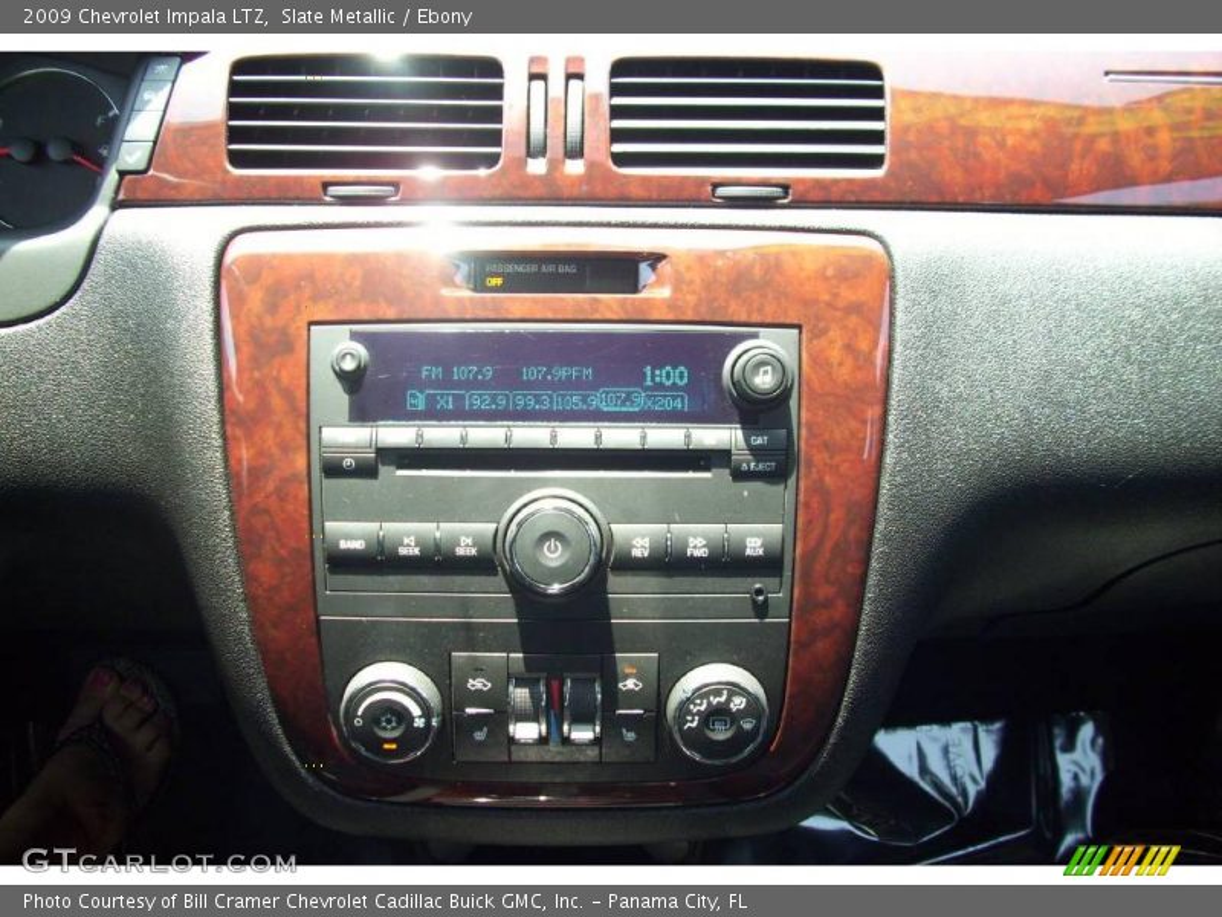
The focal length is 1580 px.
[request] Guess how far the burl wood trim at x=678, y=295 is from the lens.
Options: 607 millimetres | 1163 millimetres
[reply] 607 millimetres
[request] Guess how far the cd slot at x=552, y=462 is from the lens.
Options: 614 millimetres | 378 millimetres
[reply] 614 millimetres
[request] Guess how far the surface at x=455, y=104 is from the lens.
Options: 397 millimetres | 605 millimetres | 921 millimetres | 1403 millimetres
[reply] 605 millimetres
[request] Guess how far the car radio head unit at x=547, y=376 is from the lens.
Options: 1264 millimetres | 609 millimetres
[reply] 609 millimetres
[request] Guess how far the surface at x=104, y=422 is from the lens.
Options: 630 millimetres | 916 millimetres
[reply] 630 millimetres
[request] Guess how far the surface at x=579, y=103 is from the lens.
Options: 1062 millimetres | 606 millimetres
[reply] 606 millimetres
